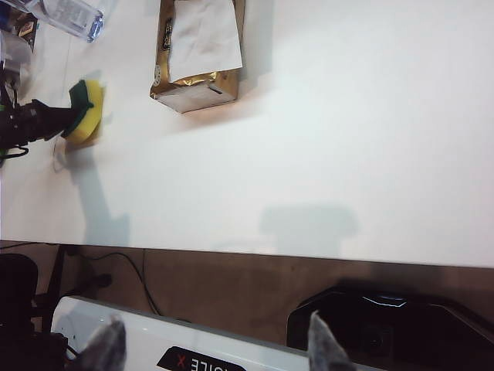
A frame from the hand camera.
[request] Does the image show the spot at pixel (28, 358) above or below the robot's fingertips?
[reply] Below.
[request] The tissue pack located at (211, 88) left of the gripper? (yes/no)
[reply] Yes.
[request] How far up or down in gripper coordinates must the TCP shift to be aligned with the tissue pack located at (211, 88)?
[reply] 3.1 cm down.
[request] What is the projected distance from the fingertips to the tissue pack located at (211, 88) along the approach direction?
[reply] Approx. 32.2 cm.
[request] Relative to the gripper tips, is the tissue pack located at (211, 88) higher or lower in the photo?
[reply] Higher.
